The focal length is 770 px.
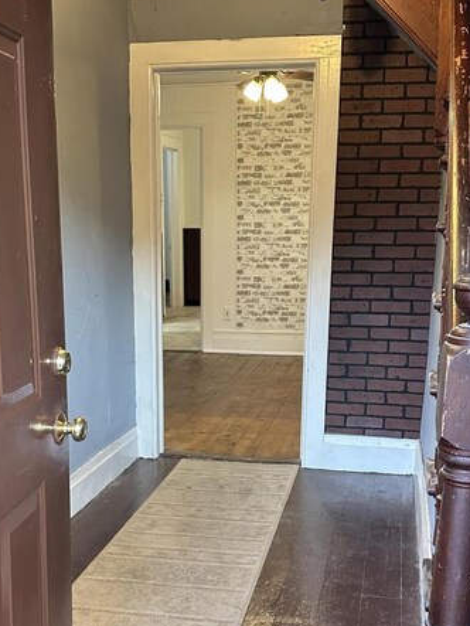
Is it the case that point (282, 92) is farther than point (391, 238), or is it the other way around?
point (282, 92)

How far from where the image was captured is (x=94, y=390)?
3.77 m

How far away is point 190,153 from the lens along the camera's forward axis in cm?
1073

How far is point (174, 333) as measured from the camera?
913 centimetres

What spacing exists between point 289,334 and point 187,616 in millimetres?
5539

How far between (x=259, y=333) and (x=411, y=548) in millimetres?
5000

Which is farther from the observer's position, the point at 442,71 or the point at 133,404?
the point at 133,404

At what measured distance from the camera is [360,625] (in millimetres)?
2554

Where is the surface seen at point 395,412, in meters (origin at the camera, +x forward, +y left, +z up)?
(4.13, -0.87, -0.54)

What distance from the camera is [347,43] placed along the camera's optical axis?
401 cm

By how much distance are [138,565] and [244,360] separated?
187 inches

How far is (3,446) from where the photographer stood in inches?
54.5

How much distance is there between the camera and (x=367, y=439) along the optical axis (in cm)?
419

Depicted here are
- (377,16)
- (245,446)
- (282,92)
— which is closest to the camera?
(377,16)

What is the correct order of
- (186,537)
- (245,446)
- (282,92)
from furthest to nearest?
(282,92) > (245,446) > (186,537)

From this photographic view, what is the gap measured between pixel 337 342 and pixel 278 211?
4068 mm

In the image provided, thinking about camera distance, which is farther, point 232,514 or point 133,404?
point 133,404

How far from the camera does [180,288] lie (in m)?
10.9

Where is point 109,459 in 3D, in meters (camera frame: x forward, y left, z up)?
(4.00, 0.66, -0.78)

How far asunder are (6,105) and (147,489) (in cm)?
280

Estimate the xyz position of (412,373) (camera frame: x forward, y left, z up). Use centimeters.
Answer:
(408, -94, -33)

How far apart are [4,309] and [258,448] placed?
11.2 feet

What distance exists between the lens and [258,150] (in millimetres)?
8058
